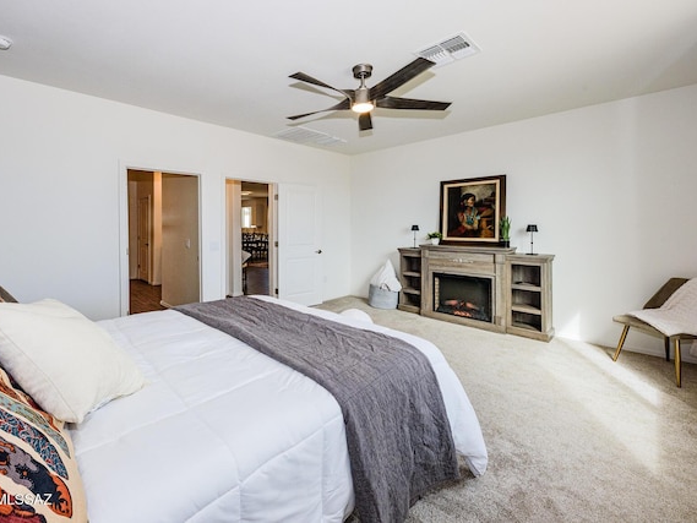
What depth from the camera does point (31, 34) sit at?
2.36 meters

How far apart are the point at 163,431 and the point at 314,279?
4804 mm

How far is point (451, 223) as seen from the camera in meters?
5.07

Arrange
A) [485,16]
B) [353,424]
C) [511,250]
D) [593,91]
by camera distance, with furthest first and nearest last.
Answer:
1. [511,250]
2. [593,91]
3. [485,16]
4. [353,424]

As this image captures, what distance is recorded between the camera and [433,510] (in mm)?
1665

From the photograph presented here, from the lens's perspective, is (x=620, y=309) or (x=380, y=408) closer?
(x=380, y=408)

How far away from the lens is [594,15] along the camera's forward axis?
2.27 meters

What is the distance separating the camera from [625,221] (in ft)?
12.6

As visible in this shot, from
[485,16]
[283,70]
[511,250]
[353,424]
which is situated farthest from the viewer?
[511,250]

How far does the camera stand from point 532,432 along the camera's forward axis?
90.6 inches

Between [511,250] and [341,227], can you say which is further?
[341,227]

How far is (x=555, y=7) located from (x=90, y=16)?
2.94m

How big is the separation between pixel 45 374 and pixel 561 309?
15.7 feet

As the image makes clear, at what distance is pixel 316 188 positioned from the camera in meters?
5.80

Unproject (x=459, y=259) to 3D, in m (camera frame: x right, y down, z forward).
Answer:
(1.48, -0.03, 4.68)

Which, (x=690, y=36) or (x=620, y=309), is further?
(x=620, y=309)

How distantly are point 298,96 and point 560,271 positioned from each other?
3.64 metres

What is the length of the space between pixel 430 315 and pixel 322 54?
142 inches

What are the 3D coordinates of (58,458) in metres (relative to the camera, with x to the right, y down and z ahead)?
(-0.67, 0.46, 0.78)

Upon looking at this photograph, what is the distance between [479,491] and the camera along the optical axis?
178 centimetres

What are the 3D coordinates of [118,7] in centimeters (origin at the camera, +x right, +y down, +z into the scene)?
(-143, -157, 210)

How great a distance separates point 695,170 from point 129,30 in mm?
5023

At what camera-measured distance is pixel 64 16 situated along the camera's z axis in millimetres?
2169
